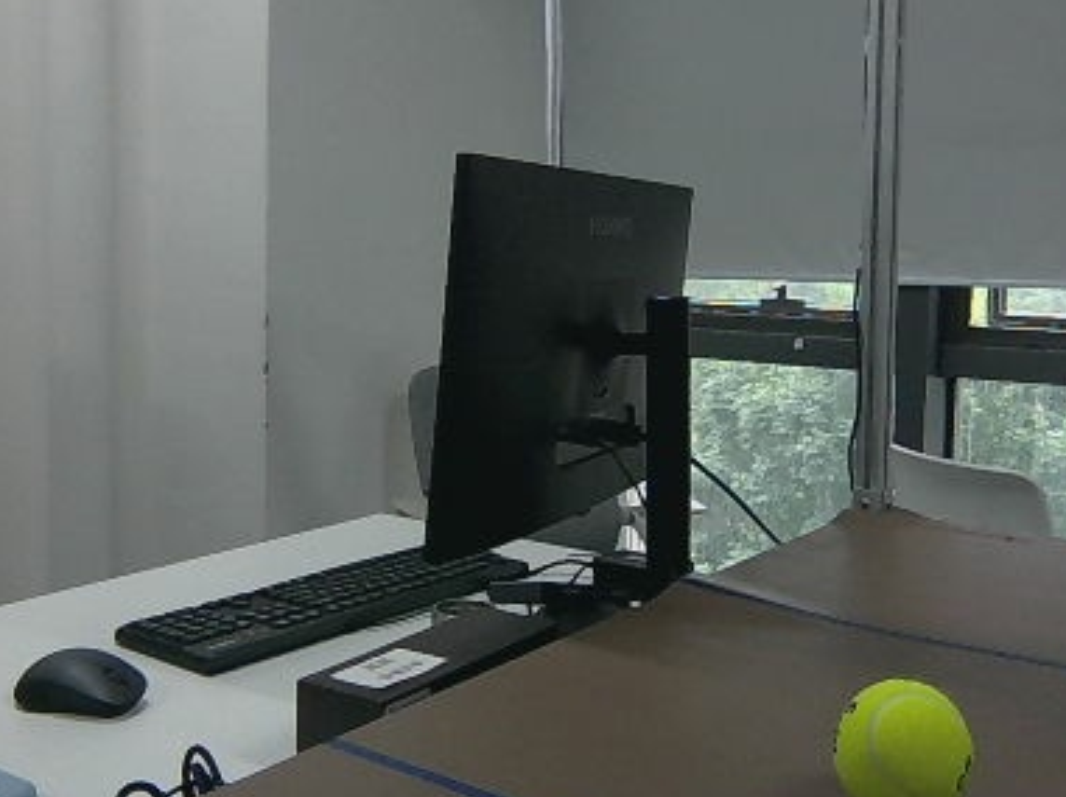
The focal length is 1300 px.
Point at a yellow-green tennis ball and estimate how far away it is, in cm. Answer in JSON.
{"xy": [899, 734], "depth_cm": 63.2}
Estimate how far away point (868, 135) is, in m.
1.379
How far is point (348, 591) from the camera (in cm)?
134.3
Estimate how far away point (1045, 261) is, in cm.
256.3
